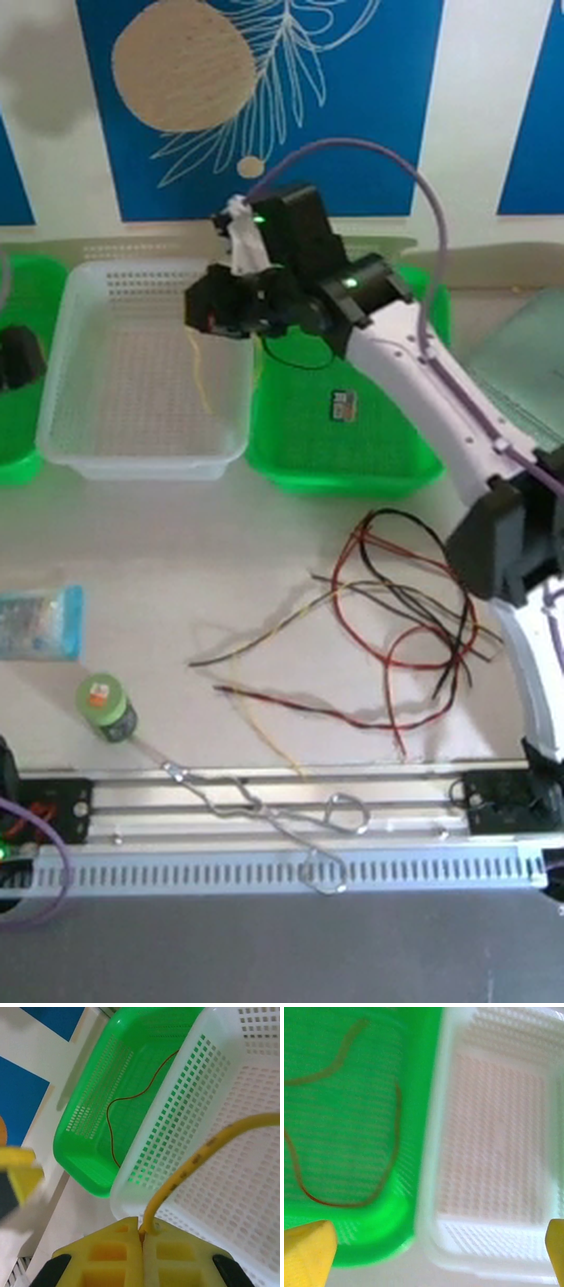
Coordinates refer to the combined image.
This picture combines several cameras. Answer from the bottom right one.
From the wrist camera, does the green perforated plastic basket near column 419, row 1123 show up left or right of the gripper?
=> left
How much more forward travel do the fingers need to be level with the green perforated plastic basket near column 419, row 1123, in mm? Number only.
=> 171
